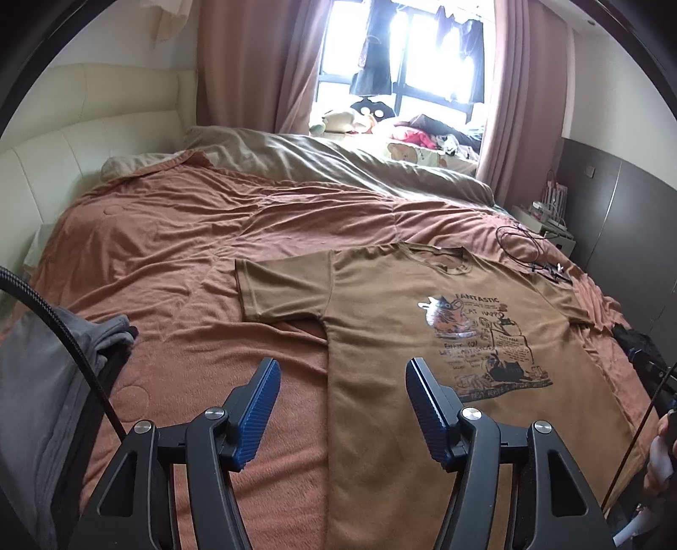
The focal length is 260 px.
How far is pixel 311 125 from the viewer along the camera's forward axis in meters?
1.25

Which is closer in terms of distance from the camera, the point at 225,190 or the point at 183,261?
the point at 183,261

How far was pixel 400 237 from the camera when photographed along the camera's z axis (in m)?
0.64

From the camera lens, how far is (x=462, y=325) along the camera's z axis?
1.276ft

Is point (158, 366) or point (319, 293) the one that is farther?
point (319, 293)

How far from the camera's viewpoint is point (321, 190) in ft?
2.63

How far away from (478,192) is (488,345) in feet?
3.40

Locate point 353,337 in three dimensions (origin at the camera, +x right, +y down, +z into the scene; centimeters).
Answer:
(1.9, 5.8, 33.8)

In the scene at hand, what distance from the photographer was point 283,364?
29.7 cm

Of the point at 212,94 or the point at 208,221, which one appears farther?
the point at 212,94

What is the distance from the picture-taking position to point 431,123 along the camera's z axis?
148.8 centimetres

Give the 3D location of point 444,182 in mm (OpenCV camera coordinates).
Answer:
(485, -515, 1060)

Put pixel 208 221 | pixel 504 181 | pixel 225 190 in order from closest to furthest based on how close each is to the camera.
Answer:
pixel 208 221
pixel 225 190
pixel 504 181

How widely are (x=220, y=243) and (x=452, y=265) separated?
1.774 feet

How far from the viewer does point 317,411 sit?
25.4 cm

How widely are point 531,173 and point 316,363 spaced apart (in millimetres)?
1982

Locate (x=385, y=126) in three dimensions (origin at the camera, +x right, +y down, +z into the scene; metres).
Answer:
(0.322, -1.182, 1.551)

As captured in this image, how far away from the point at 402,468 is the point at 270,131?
1.52 m

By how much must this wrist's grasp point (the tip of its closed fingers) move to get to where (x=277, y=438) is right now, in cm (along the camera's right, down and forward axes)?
(-6.0, 10.6, 9.0)

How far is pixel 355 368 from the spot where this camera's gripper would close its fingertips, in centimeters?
17.4

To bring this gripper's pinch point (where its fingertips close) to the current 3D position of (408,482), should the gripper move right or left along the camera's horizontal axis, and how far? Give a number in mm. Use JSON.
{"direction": "right", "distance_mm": 64}

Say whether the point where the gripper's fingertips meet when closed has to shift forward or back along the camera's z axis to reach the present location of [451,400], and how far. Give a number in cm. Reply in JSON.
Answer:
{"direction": "back", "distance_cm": 4.8}

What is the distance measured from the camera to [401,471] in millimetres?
197

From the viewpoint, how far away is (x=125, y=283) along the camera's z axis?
1.207ft

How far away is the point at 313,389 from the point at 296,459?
8.7cm

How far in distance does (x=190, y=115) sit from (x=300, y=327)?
1.45 meters

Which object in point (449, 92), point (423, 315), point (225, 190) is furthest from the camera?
point (449, 92)
